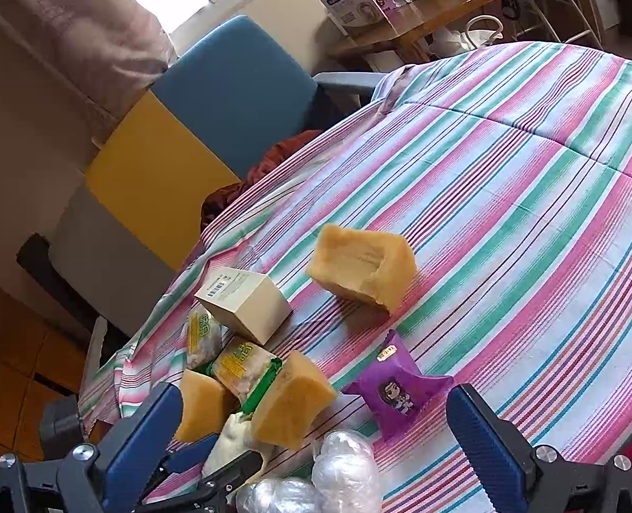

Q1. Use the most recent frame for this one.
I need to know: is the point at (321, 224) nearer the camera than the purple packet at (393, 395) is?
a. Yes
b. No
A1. b

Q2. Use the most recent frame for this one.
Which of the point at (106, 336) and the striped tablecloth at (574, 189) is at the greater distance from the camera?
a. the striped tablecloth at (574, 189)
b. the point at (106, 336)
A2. b

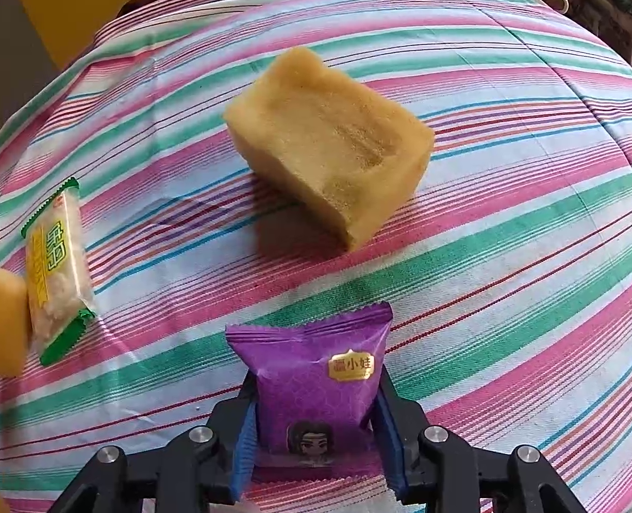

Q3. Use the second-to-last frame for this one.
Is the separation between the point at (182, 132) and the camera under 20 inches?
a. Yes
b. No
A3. b

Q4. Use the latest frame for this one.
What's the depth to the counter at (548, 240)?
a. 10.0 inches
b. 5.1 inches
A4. b

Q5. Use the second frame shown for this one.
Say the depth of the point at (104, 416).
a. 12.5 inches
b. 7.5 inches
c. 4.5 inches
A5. c

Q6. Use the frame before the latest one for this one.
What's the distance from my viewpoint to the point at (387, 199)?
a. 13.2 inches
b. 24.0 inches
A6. a

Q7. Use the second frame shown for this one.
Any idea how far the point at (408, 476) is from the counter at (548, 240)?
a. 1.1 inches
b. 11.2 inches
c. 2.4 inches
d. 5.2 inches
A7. d

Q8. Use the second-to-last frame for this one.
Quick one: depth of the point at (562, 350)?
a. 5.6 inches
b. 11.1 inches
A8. a

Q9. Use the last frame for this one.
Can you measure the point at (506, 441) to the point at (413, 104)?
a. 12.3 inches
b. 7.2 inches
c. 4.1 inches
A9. b

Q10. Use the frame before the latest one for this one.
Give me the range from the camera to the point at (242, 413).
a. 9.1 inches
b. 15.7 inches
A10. a

